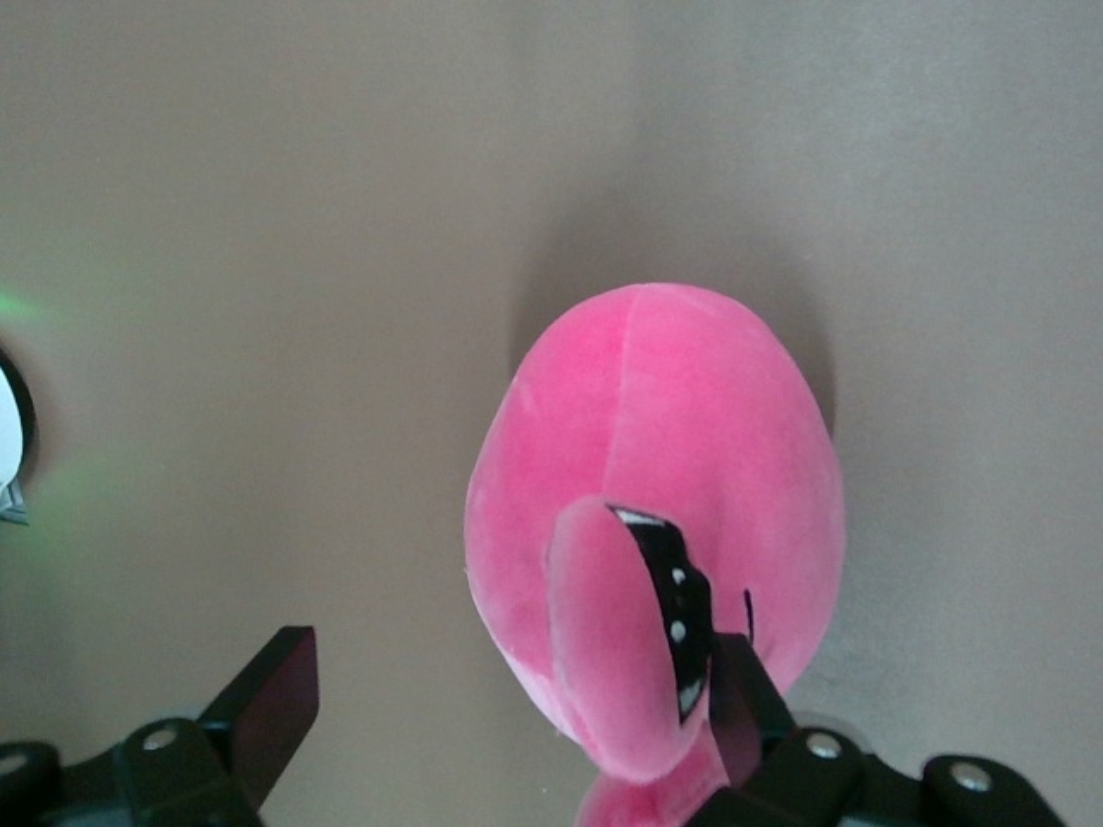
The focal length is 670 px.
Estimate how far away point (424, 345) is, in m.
0.359
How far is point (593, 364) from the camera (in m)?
0.230
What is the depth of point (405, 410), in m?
0.375
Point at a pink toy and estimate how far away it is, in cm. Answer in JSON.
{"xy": [664, 464], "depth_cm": 20.0}
